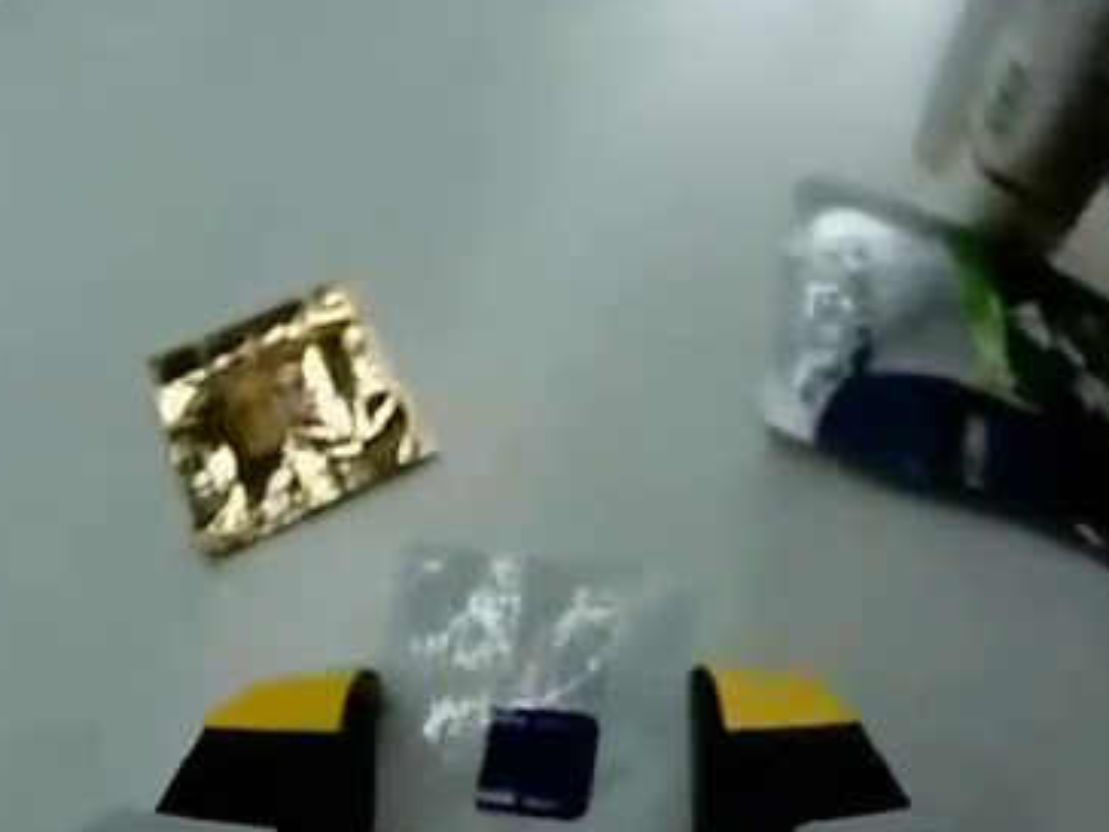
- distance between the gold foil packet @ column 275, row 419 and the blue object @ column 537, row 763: 0.102m
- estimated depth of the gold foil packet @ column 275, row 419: 0.157m
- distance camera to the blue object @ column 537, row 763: 0.113m
